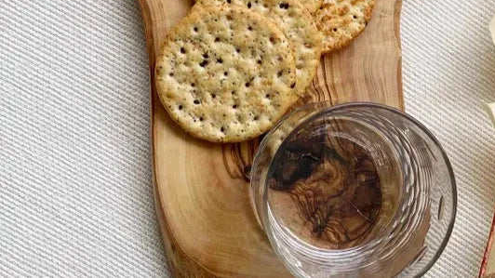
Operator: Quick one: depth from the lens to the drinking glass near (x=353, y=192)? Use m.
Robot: approx. 0.625 meters
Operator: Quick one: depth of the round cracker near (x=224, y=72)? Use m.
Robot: approx. 0.630 meters
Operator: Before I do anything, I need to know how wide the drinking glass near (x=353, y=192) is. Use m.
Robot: approx. 0.076 meters
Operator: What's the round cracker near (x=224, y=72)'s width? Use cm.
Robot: approx. 6.2 centimeters
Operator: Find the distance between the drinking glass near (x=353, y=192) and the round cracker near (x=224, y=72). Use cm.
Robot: approx. 7.6 centimeters
